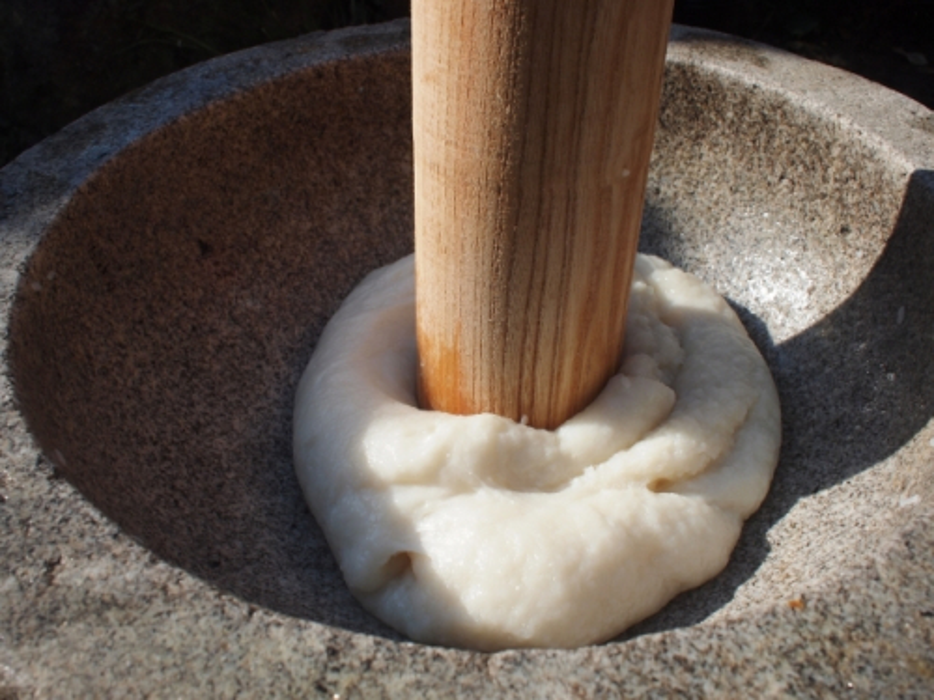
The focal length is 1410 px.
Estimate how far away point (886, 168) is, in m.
0.636
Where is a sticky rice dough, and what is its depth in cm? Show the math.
Position in the image: (537, 488)
Endpoints: (305, 495), (776, 447)
Size in pixels = √((776 - 305)² + (495 - 447)²) = 473 px
Real size ≈ 19.5 cm
Depth = focal length · real size / size in pixels = 1410 · 19.5 / 473 = 58.1 cm
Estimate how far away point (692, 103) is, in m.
0.720
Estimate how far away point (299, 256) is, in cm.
71.4
